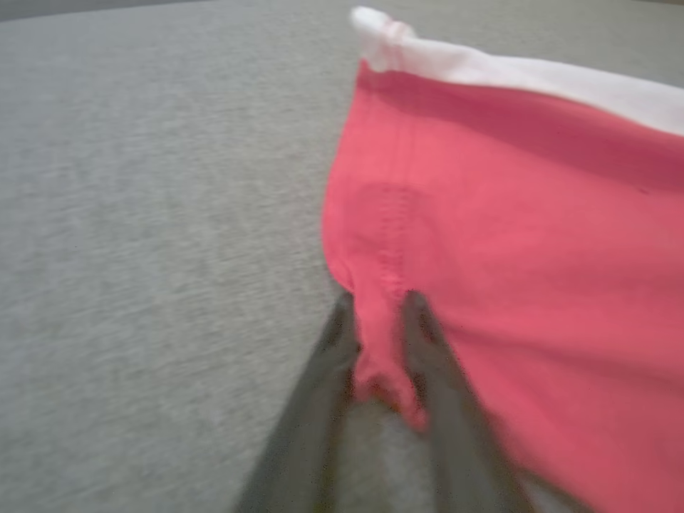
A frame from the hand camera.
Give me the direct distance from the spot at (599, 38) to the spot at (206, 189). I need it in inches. Close to 9.9in.
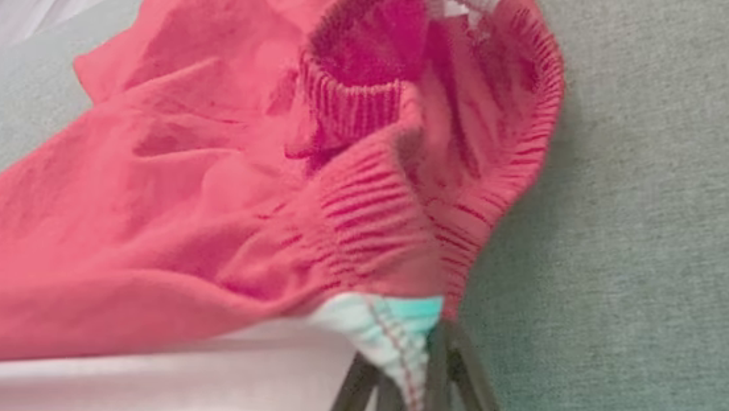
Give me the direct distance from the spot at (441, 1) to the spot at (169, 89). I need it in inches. Close to 4.8in.
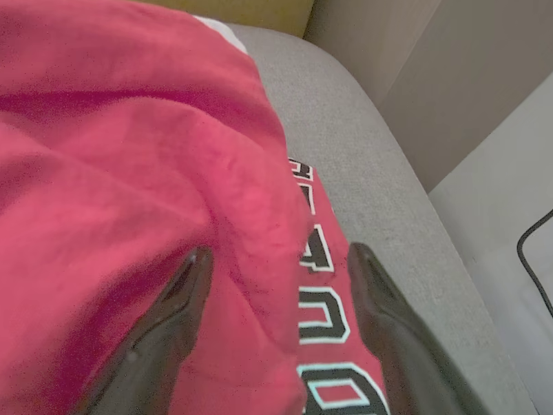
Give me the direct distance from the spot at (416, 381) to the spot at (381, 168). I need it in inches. Close to 8.0in.
